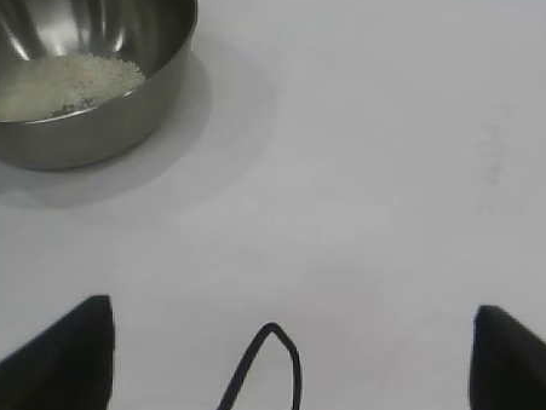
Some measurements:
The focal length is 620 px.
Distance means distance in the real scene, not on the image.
[INFO] straight-line distance the spot at pixel [187, 21] to the spot at pixel [309, 145]: 10 cm.
[INFO] depth to the spot at pixel [457, 202]: 34 cm.
[INFO] the spot at pixel [187, 21] distance to camera: 35 cm.
